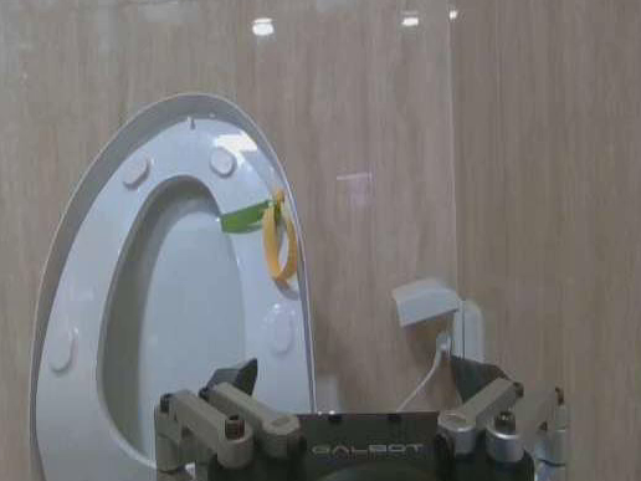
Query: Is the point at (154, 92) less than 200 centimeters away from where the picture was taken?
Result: yes
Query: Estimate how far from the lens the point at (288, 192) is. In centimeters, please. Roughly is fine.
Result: 56 centimeters
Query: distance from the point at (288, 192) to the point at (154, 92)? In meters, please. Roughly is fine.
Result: 0.49 meters
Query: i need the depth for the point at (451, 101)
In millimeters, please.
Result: 855 millimeters
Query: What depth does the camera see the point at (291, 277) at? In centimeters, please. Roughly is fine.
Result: 52 centimeters
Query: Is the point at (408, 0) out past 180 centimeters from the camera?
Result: no
